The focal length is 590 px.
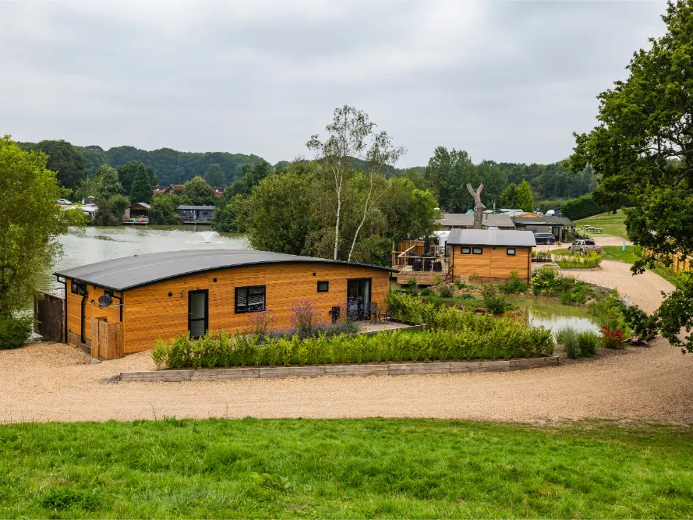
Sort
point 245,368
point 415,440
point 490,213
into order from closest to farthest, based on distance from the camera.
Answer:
point 415,440
point 245,368
point 490,213

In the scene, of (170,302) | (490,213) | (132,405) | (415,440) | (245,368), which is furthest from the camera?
(490,213)

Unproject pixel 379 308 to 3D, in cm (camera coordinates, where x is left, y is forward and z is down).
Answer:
(-113, 2054, 167)

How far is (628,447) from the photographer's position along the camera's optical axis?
892cm

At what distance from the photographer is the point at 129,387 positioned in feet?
39.5

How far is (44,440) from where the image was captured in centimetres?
782

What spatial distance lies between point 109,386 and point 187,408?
258 centimetres

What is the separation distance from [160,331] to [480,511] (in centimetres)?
1158

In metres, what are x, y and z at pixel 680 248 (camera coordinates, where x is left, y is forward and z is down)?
(-6.23, 11.12, -0.22)

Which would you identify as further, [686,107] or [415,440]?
[686,107]

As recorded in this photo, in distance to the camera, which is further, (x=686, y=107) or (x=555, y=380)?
(x=555, y=380)

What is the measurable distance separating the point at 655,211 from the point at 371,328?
10.1m

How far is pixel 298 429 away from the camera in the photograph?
9.21 m

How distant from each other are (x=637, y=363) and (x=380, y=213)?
70.1 ft

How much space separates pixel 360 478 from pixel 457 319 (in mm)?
11316

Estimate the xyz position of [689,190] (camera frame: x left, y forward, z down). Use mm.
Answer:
(-6670, 11581, -1350)

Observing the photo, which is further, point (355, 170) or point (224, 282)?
point (355, 170)

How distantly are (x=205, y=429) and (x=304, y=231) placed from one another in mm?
27630

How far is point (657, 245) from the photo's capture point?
1072cm

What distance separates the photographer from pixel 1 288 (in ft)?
59.5

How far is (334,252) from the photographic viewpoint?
3176cm

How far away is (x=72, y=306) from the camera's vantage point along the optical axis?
683 inches

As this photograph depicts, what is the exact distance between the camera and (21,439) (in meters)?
7.82
